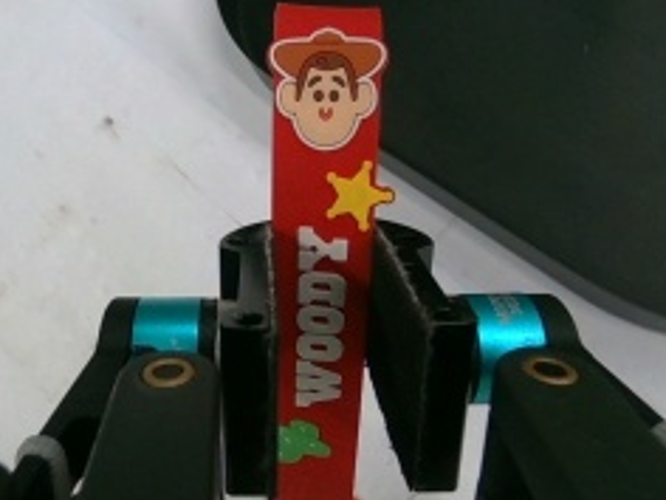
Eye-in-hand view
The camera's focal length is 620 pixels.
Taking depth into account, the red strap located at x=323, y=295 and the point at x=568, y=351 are 1.5 inches apart.
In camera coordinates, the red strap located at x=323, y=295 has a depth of 4.1 inches.
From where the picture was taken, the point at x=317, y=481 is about 4.9 inches away.
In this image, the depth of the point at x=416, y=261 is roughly 3.7 inches.
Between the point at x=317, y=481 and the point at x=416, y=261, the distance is 2.2 inches.
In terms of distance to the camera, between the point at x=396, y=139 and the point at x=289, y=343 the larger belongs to the point at x=396, y=139.
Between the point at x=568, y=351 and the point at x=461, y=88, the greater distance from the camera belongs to the point at x=461, y=88.
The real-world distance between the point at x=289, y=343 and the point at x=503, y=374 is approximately 1.8 inches.
